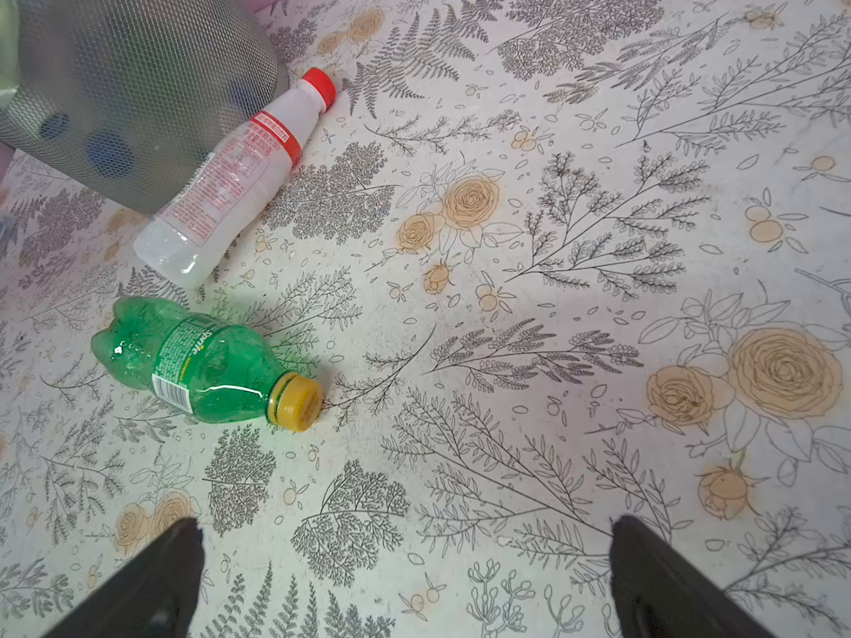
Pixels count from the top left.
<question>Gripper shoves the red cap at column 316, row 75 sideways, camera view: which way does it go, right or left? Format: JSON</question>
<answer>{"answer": "left"}</answer>
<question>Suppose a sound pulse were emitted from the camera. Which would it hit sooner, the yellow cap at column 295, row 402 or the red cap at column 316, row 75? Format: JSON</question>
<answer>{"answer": "the yellow cap"}</answer>
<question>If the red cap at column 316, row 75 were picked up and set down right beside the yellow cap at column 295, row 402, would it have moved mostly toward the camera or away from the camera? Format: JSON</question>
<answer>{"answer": "toward the camera"}</answer>
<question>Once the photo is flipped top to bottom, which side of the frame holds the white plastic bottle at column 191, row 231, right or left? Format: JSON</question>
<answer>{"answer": "left"}</answer>
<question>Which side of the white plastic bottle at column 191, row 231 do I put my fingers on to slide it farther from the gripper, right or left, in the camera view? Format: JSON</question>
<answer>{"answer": "right"}</answer>
